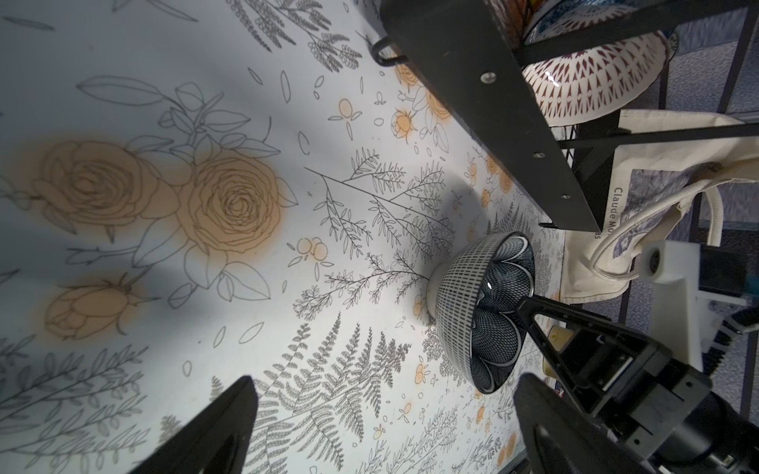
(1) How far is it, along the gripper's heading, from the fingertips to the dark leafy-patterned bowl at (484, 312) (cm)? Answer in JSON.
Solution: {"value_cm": 12.7}
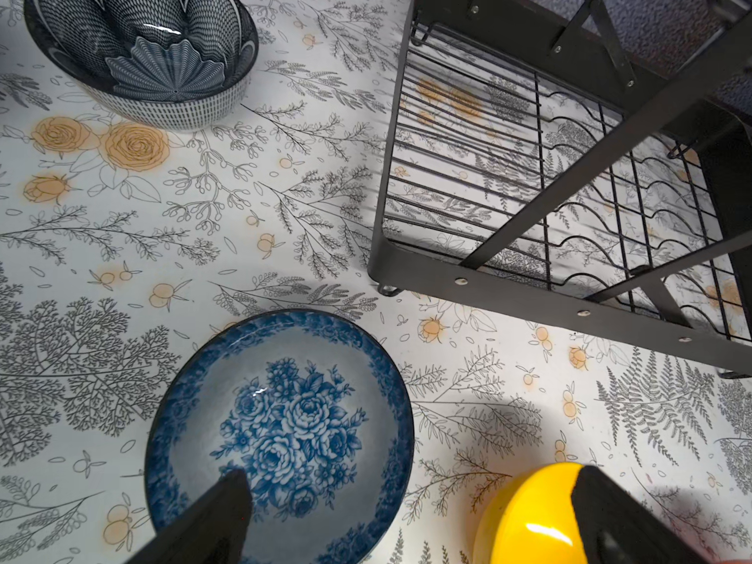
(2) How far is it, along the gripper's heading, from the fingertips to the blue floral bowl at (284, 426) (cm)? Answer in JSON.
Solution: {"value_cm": 8.1}
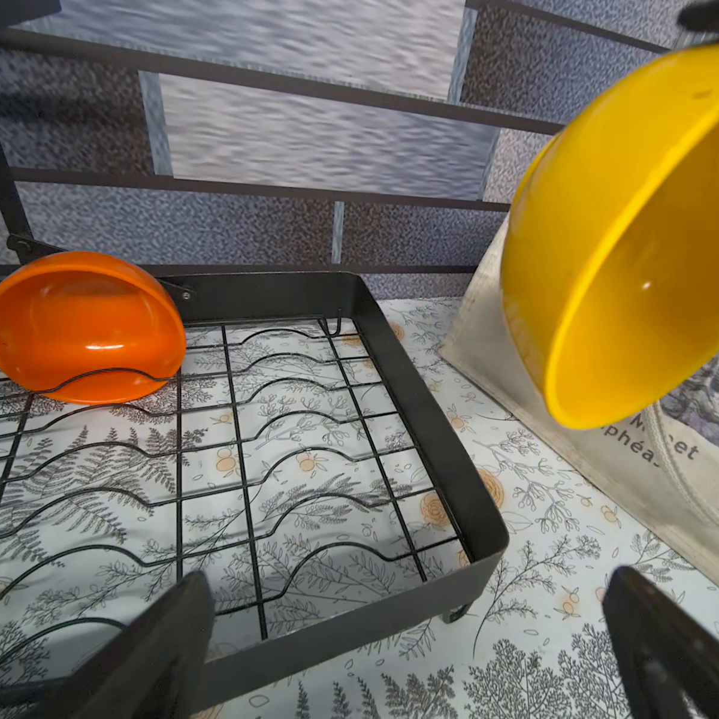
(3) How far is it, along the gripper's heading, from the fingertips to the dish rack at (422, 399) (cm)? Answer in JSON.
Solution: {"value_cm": 18.9}
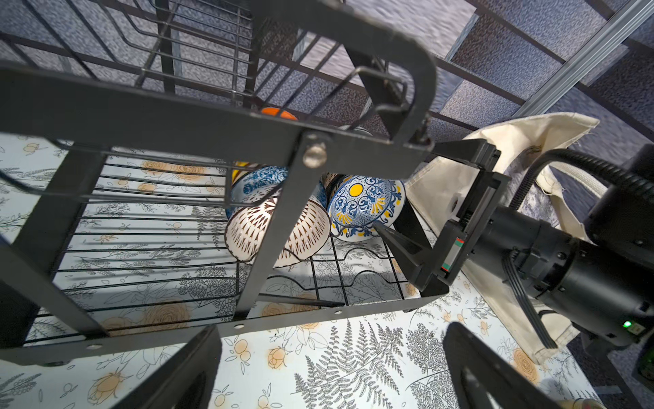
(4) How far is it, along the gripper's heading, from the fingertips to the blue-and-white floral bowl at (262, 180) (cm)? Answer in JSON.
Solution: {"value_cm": 15.0}
